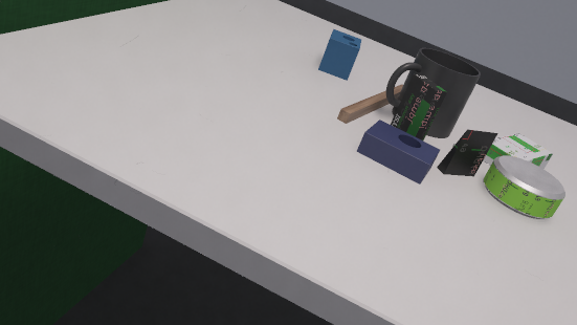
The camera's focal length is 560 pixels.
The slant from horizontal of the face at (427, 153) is 1°.
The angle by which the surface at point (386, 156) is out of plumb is 0°.
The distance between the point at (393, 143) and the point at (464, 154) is 0.09 m.
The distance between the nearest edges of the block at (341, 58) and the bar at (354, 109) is 0.06 m.
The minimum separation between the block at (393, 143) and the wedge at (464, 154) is 0.01 m.
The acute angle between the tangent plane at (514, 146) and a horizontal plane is 0°.
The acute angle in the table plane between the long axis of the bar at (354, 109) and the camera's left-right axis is 57°.
